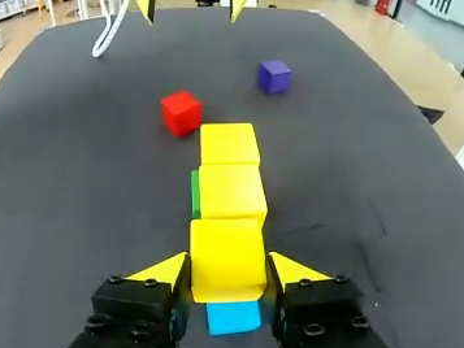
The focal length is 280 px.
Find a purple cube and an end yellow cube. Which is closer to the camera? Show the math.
Purple cube: at (274, 75), depth ≈ 31.7 cm
End yellow cube: at (228, 256), depth ≈ 10.2 cm
Comparison: 10.2 < 31.7
Answer: end yellow cube
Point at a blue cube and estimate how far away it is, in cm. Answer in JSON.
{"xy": [232, 318], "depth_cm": 13.7}
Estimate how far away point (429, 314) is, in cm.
16.0
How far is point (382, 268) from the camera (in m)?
0.192
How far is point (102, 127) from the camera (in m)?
0.272
